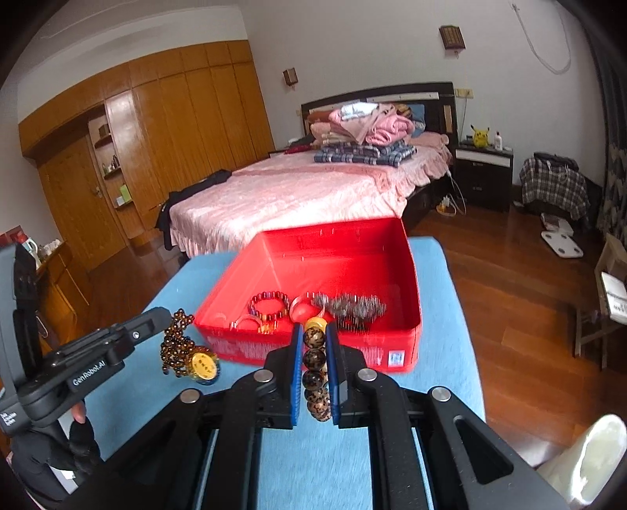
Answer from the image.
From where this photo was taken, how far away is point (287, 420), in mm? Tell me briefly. 62 mm, roughly.
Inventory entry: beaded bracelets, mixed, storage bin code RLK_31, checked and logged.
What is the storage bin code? RLK_31
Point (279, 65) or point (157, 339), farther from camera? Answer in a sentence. The farther one is point (279, 65).
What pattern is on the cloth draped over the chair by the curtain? It has a plaid, checked pattern.
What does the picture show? A black gripper holds a beaded bracelet in front of a red box of jewellery on a blue surface, in a bedroom with a pink-covered bed.
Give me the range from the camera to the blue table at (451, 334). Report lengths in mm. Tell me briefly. Roughly 239 mm.
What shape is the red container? It is a rectangular, open-topped box.
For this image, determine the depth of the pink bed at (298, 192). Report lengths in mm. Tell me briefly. 987 mm or so.
